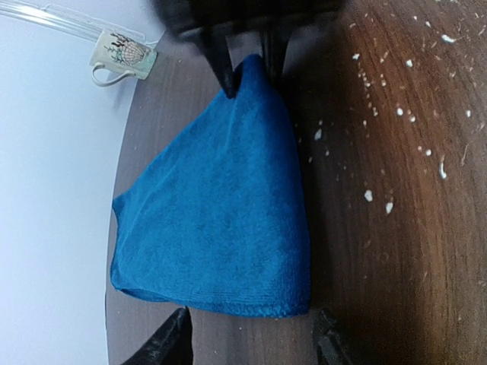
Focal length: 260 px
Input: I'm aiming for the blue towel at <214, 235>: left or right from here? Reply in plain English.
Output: Measured against the claw, the blue towel at <214, 235> lies left.
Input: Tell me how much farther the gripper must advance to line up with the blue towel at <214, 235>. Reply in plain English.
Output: The remaining forward travel before the fingers are even with the blue towel at <214, 235> is 6.1 cm.
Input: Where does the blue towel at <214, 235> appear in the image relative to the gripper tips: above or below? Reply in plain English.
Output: In the image, the blue towel at <214, 235> is above the gripper tips.
